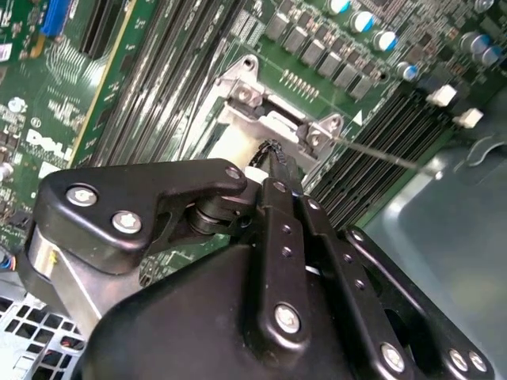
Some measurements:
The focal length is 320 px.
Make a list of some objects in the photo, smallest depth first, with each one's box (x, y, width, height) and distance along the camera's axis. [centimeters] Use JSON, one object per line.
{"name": "black memory slot", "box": [79, 0, 44, 59], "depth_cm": 14.0}
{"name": "silver cylindrical capacitor", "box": [350, 11, 24, 22], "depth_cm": 14.1}
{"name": "silver cylindrical capacitor", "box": [373, 31, 25, 20], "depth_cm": 14.5}
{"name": "silver cylindrical capacitor", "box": [460, 32, 30, 23], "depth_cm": 14.7}
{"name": "white plastic connector", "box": [426, 85, 31, 22], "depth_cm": 14.8}
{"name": "silver cylindrical capacitor", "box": [474, 46, 28, 21], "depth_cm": 15.0}
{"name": "silver cylindrical capacitor", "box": [397, 62, 21, 20], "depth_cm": 15.2}
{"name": "white plastic connector", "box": [453, 108, 31, 21], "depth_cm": 15.4}
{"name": "green circuit board", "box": [0, 0, 507, 272], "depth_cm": 16.6}
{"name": "metal lever rod", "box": [312, 123, 131, 57], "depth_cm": 18.3}
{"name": "perforated metal grille", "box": [0, 274, 86, 106], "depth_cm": 23.9}

